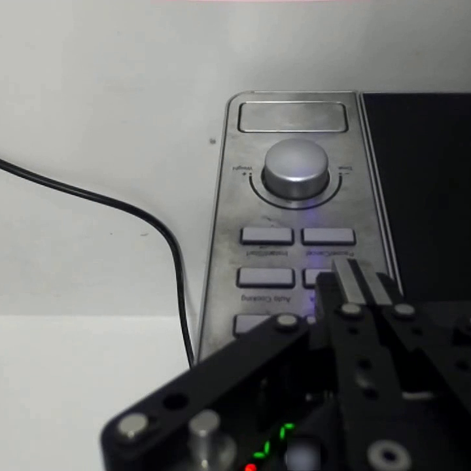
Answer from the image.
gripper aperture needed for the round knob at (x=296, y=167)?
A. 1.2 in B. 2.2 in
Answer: A. 1.2 in
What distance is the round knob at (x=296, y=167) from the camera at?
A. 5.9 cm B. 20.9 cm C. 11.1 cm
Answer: B. 20.9 cm
